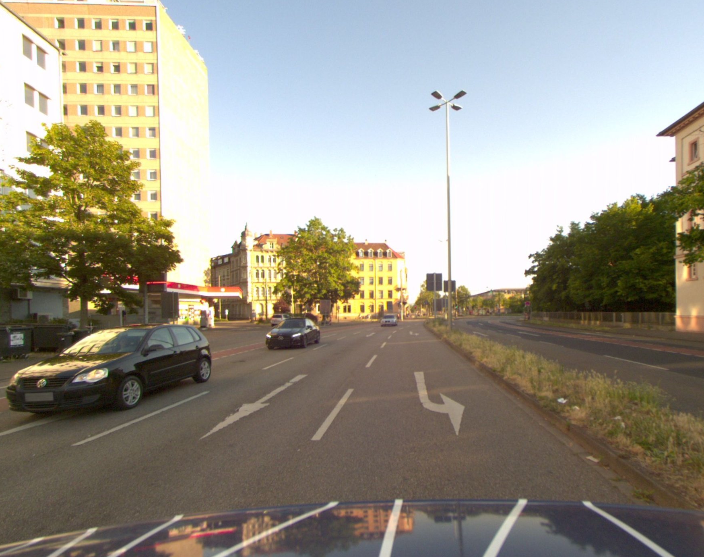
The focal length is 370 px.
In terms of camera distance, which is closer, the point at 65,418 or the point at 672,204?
the point at 65,418

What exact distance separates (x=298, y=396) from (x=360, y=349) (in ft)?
29.7

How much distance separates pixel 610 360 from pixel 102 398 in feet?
41.7

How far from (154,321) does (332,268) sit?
1281 inches

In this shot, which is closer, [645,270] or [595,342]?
[595,342]

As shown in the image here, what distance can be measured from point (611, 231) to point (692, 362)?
25.8m

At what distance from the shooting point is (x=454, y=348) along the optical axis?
46.3 ft

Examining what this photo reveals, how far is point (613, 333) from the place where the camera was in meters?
22.6

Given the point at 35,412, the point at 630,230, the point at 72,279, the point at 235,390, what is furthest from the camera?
the point at 630,230

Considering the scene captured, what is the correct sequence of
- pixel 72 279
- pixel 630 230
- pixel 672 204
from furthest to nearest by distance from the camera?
pixel 630 230, pixel 72 279, pixel 672 204

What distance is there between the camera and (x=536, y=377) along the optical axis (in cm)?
675

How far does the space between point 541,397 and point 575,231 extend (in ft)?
124

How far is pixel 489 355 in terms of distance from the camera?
35.3ft

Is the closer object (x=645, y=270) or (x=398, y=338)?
(x=398, y=338)

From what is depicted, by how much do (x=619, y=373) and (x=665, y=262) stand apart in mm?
25862

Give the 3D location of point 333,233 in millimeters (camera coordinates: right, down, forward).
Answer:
(-2439, -6763, 59955)

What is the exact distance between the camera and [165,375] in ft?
25.3

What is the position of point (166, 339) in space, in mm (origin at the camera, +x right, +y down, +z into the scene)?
(-3845, 1338, 8260)

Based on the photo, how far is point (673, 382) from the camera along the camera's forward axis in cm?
705

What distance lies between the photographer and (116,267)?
19574 millimetres

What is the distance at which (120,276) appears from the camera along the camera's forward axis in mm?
19188

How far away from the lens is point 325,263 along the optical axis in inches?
2360

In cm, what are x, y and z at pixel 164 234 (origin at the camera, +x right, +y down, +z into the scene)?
(-958, -216, 2101)
